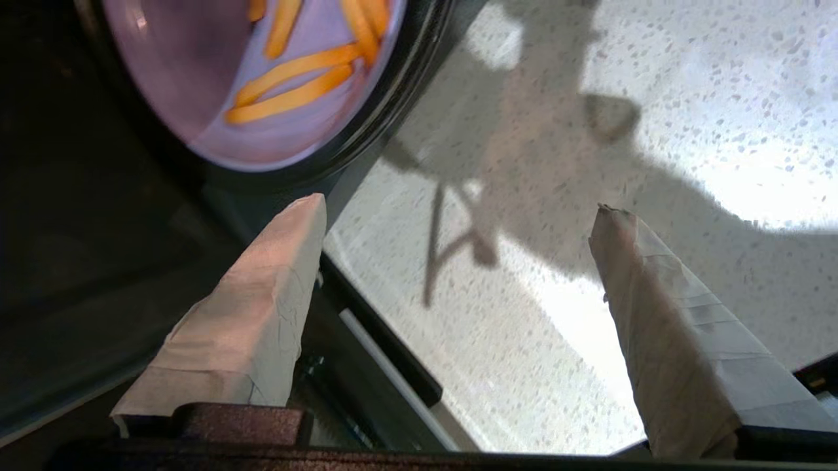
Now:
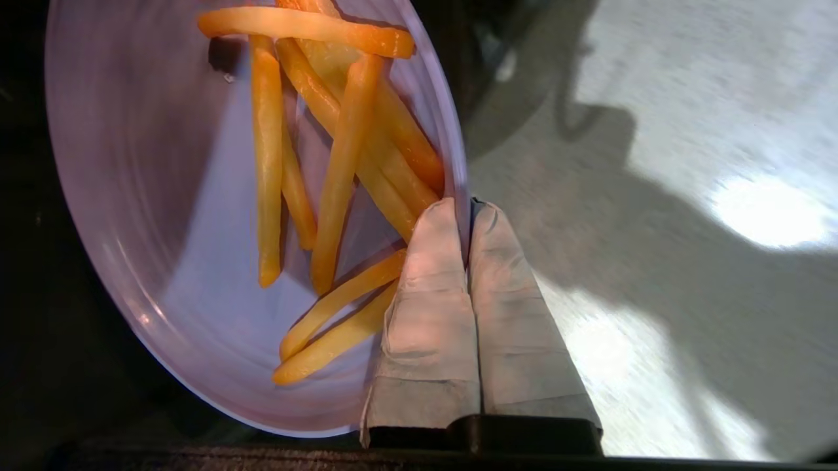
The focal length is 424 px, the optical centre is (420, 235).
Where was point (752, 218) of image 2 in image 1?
[790, 130]
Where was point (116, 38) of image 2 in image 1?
out of view
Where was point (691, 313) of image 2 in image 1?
[709, 234]
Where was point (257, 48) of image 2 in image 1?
out of view
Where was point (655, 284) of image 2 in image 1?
[675, 203]
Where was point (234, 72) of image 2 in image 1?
out of view
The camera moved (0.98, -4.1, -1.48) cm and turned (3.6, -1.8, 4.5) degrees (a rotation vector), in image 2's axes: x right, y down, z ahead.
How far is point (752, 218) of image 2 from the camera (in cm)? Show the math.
Match in image 1: (790, 130)
Lens distortion: small
Without the rotation = (790, 130) rotated by (-3.6, 1.8, -4.5) degrees = (799, 126)
Shift in y = 126 − 218 = -92 px
Pixels from centre = 126 − 235 = -109 px
Depth = (focal length × move down − pixels from centre × move ahead) ÷ shift = (424 × (-4.1) − (-109) × (-1.48)) ÷ (-92) = (-1738.4 − 161.32) ÷ (-92) = -1899.72 ÷ (-92) = 20.6 cm
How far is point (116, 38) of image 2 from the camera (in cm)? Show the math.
Match in image 1: out of view, so can't triangulate
Estimated depth ≈ 17.6 cm
